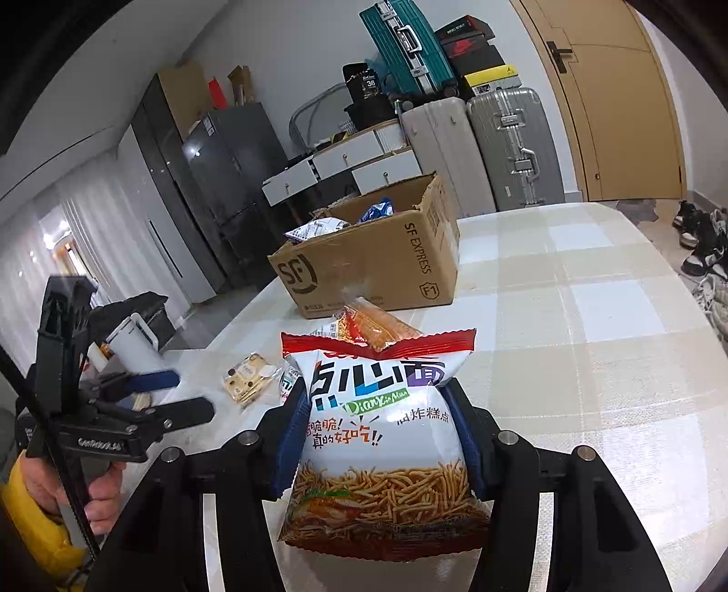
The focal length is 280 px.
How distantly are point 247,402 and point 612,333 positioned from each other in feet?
1.128

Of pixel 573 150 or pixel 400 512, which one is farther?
pixel 573 150

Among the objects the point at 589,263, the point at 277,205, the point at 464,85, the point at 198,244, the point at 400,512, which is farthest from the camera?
the point at 198,244

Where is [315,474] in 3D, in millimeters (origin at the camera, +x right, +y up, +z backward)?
(-20, -51, -79)

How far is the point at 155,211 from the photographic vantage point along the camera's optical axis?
2.259 m

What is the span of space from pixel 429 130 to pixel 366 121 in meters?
0.368

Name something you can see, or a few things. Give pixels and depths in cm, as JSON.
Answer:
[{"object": "noodle snack bag", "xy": [382, 446], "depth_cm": 8.1}]

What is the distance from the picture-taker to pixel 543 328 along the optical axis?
7.59 inches

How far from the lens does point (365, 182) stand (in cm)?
138.7

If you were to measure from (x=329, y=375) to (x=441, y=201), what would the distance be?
276 mm

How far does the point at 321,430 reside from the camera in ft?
0.291

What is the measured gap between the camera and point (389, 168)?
128.9 centimetres

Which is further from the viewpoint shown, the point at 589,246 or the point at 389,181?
the point at 389,181

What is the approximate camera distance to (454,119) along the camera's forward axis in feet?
3.272

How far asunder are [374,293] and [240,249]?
7.233ft

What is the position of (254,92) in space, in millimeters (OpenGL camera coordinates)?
(-1016, 1846, -1578)

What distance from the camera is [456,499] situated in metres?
0.067

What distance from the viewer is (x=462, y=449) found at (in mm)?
78
